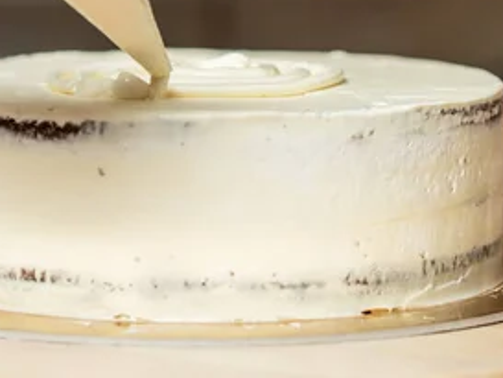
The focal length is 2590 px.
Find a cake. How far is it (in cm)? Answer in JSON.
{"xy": [209, 183], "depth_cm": 84.6}
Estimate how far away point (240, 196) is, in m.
0.84
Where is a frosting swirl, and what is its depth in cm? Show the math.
Pixel: (199, 80)
Edge pixels: (48, 83), (343, 76)
Apparent size = sqrt((343 - 48)^2 + (83 - 76)^2) = 295 px
Physical size: about 10.2 cm
Depth = focal length * physical size / apparent size = 2590 * 10.2 / 295 = 89.6 cm
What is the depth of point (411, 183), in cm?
87.0
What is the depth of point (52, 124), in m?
0.85
